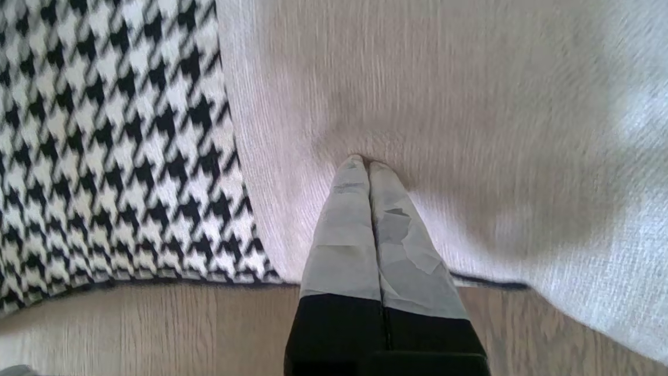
[request] Find the distance between the spot at pixel <523, 27> and the camera.
1. 0.245 m
2. 0.117 m
3. 0.056 m
[reply] 2. 0.117 m
[request] Find the distance between the spot at pixel <628, 55> and the camera.
1. 0.112 m
2. 0.208 m
[reply] 1. 0.112 m
[request] Find the distance between the spot at pixel <271, 216> and the camera.
1. 0.169 m
2. 0.366 m
[reply] 1. 0.169 m
[request] Find the distance between the spot at pixel <530, 129> and the camera.
1. 0.121 m
2. 0.072 m
[reply] 1. 0.121 m
[request] Find the distance between the spot at pixel <177, 203> and the camera.
1. 0.087 m
2. 0.403 m
3. 0.188 m
[reply] 3. 0.188 m
[request] Find the distance between the spot at pixel <649, 151> and the camera.
1. 0.112 m
2. 0.238 m
[reply] 1. 0.112 m
[request] Given 0.059 m, is the spot at pixel <556, 14> nearer the camera than that?
1. Yes
2. No
[reply] 2. No
[request] Taking depth into account, what's the distance between the spot at pixel <177, 203> and the spot at pixel <556, 14>?
1. 0.048 m
2. 0.174 m
3. 0.092 m
4. 0.025 m
[reply] 2. 0.174 m
